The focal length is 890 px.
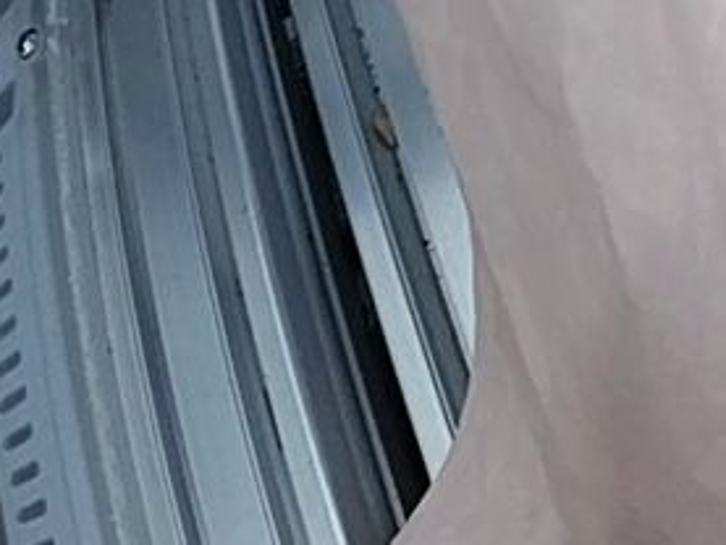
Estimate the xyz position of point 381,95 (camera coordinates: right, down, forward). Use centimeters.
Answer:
(0.4, -3.6, 17.9)

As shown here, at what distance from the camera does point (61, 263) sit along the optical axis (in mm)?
240

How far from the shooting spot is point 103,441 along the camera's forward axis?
22.0 cm

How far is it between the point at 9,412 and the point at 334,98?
0.463 feet

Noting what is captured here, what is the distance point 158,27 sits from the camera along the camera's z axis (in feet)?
0.751

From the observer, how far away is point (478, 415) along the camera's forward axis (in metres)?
0.155

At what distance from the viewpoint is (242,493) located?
0.620ft

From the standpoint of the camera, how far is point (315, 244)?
18.9 centimetres

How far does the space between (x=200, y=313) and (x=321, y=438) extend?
4.5cm

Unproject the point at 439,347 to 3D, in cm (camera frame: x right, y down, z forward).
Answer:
(1.4, 1.4, 16.5)

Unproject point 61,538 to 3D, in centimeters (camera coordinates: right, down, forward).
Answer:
(-8.2, 7.3, 22.8)

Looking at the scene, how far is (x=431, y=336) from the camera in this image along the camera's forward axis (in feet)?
0.545

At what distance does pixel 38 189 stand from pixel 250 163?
8.9 centimetres

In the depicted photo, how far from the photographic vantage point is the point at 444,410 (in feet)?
0.537

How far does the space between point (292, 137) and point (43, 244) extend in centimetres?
9.5

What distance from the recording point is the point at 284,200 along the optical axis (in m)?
0.194
